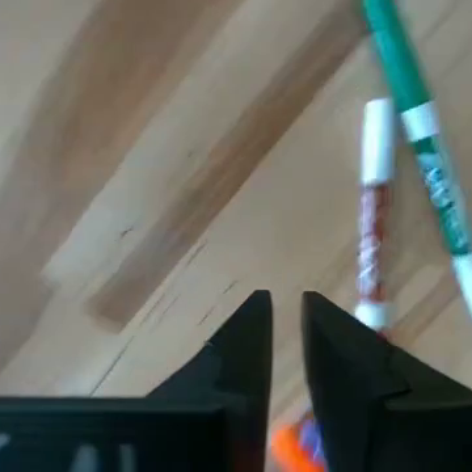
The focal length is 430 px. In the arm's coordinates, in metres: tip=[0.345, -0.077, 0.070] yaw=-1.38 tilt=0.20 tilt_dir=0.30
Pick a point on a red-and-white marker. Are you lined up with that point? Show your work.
Red-and-white marker: at (373, 216)
Spot straight below the gripper: (282, 261)
Error right in the picture ≈ 0.035 m
Error up in the picture ≈ 0.019 m
Picture right, in the arm's axes = (cos(yaw), sin(yaw)) = (cos(-1.38), sin(-1.38)) = (0.190, -0.982)
Picture up, in the arm's axes = (-sin(yaw), cos(yaw)) = (0.982, 0.190)
Move = error right × picture right + error up × picture up = 0.035 × (0.190, -0.982) + 0.019 × (0.982, 0.190) = (0.025, -0.031) m
New position = tip + move = (0.345, -0.077) + (0.025, -0.031) = (0.370, -0.108) m
Distance to move = √(0.025² + (-0.031)²) = 0.040 m
Lined up (within 0.02 m)? 0.040 ≥ 0.02, so no
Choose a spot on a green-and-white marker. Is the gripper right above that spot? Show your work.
Green-and-white marker: at (428, 157)
Spot straight below the gripper: (282, 261)
Error right in the picture ≈ 0.053 m
Error up in the picture ≈ 0.042 m
Picture right, in the arm's axes = (cos(yaw), sin(yaw)) = (cos(-1.38), sin(-1.38)) = (0.190, -0.982)
Picture up, in the arm's axes = (-sin(yaw), cos(yaw)) = (0.982, 0.190)
Move = error right × picture right + error up × picture up = 0.053 × (0.190, -0.982) + 0.042 × (0.982, 0.190) = (0.051, -0.044) m
New position = tip + move = (0.345, -0.077) + (0.051, -0.044) = (0.396, -0.121) m
Distance to move = √(0.051² + (-0.044)²) = 0.067 m
Lined up (within 0.02 m)? 0.067 ≥ 0.02, so no
